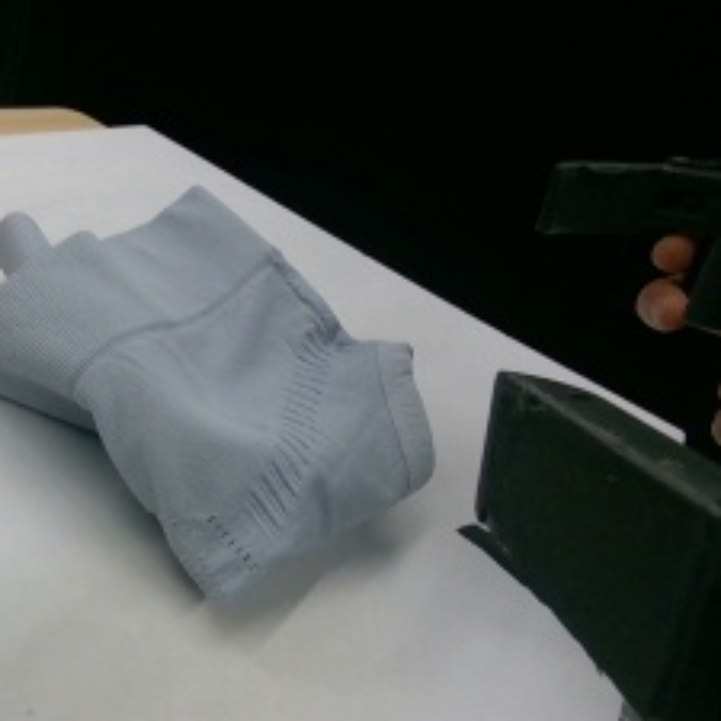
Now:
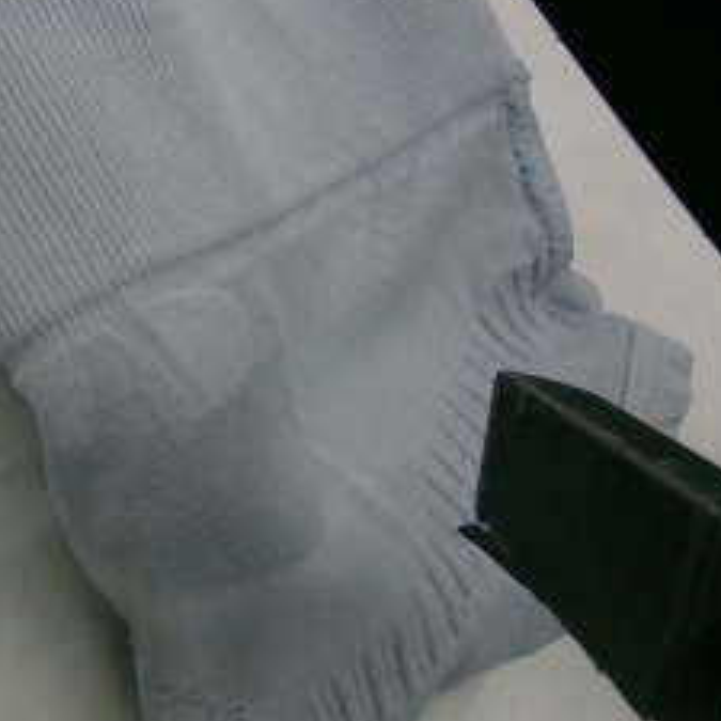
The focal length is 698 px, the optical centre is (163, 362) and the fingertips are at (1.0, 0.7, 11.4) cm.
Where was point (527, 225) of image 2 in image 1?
[306, 311]
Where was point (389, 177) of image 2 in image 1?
[228, 305]
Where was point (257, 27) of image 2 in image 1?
[147, 261]
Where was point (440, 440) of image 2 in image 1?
[288, 404]
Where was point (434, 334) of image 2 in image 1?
[274, 367]
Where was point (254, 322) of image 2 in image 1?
[174, 358]
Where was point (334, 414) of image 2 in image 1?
[233, 404]
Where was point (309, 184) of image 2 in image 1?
[189, 314]
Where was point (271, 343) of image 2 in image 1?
[186, 369]
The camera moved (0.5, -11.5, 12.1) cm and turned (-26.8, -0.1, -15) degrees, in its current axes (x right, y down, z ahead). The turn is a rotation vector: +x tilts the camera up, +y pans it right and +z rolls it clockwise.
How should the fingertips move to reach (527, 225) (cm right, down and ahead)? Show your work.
Match in image 1: (306, 311)
Lens distortion: small
Without the rotation = (306, 311) rotated by (26.8, 0.1, 15) degrees = (385, -4)
Disparity in y = -4 - 225 = -229 px
Pixels from centre = -4 - 362 = -366 px
Depth = (focal length * move down - pixels from centre * move ahead) / disparity = (698 * (-11.5) - (-366) * 12.1) / (-229) = (-8027 - (-4428.6)) / (-229) = -3598.4 / (-229) = 15.7 cm
Right of the camera = (x - centre x) * depth / focal length = (527 - 163) * 15.7 / 698 = 8.2 cm
Down from the camera = (y - centre y) * depth / focal length = (225 - 362) * 15.7 / 698 = -3.1 cm
From the fingertips = (right, down, depth) - fingertips = (8.2, -3.1, 15.7) - (1.0, 0.7, 11.4) = (7.2, -3.8, 4.3) cm
Would the fingertips close on that exact spot? no
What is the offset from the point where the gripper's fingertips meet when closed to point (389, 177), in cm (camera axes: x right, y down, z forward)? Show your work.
Match in image 1: (228, 305)
Lens distortion: small
Without the rotation = (228, 305) rotated by (26.8, 0.1, 15) degrees = (302, -37)
Disparity in y = -37 - 177 = -214 px
Pixels from centre = -37 - 362 = -399 px
Depth = (focal length * move down - pixels from centre * move ahead) / disparity = (698 * (-11.5) - (-399) * 12.1) / (-214) = (-8027 - (-4827.9)) / (-214) = -3199.1 / (-214) = 14.9 cm
Right of the camera = (x - centre x) * depth / focal length = (389 - 163) * 14.9 / 698 = 4.8 cm
Down from the camera = (y - centre y) * depth / focal length = (177 - 362) * 14.9 / 698 = -3.9 cm
From the fingertips = (right, down, depth) - fingertips = (4.8, -3.9, 14.9) - (1.0, 0.7, 11.4) = (3.8, -4.6, 3.5) cm
Would the fingertips close on that exact spot? no
